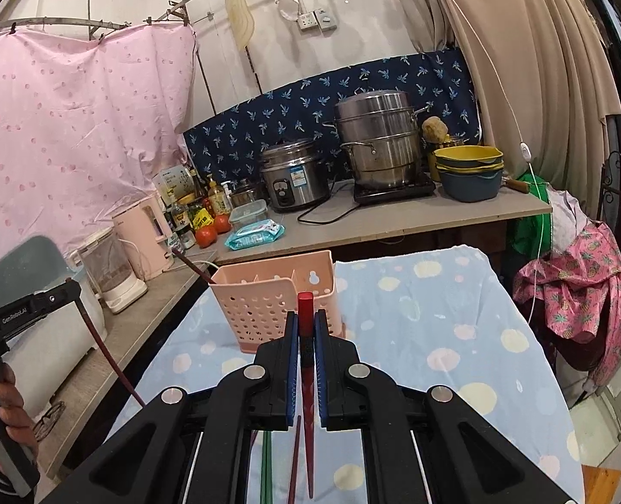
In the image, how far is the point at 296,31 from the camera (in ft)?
3.170

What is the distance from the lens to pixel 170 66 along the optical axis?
0.958m

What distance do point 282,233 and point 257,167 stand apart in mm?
605

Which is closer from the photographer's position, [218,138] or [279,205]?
[279,205]

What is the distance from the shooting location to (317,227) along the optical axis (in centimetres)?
81.7

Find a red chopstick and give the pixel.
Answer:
(308, 416)

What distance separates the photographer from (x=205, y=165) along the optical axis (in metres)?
1.297

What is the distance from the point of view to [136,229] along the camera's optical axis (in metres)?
0.692

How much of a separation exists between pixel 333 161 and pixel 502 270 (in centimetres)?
87.0

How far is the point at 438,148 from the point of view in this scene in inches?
33.87

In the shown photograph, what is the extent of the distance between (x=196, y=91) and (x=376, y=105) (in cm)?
104.9

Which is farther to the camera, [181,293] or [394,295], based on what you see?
[181,293]

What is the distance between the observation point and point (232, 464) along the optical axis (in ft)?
0.130

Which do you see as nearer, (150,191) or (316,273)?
(316,273)

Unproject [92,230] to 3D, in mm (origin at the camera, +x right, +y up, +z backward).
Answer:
(-749, 74, -687)

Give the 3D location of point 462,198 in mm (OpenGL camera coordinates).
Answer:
(460, 163, -702)

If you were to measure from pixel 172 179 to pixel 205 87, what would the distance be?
55.2 centimetres

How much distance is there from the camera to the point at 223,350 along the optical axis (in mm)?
442
